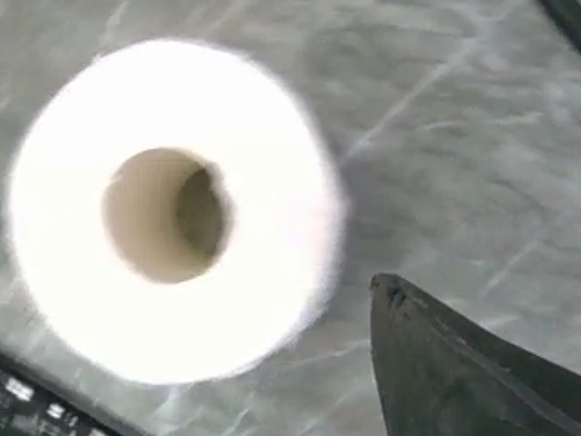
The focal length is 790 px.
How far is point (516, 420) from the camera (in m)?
0.083
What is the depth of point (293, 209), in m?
0.227
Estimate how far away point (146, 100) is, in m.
0.237
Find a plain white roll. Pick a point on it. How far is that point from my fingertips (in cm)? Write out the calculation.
Where the fingertips would meet: pixel (152, 286), depth: about 14.9 cm
Plain white roll: pixel (171, 309), depth: about 23.4 cm
Ahead = object depth - fingertip depth = 23.4 - 14.9 = 8.5 cm
Right of the fingertips: about 0.2 cm
Down from the fingertips: about 1.8 cm
Straight-line distance = sqrt(ahead^2 + right^2 + down^2) = sqrt(8.5^2 + 0.2^2 + 1.8^2) = 8.7 cm
